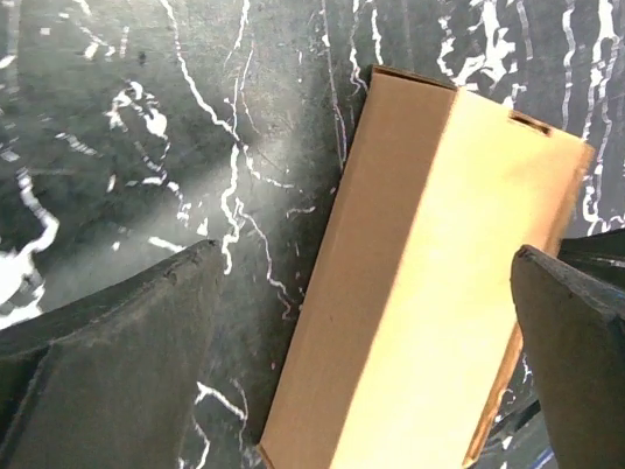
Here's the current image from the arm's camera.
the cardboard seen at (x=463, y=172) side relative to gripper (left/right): Right.
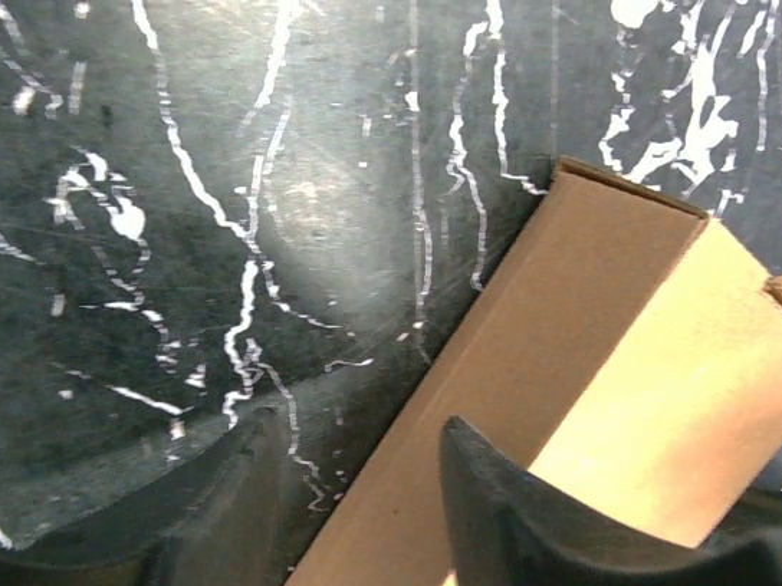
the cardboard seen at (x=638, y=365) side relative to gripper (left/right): Right.
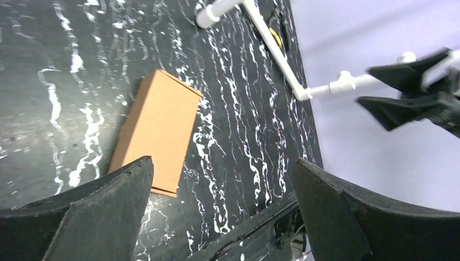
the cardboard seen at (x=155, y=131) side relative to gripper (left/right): Left.
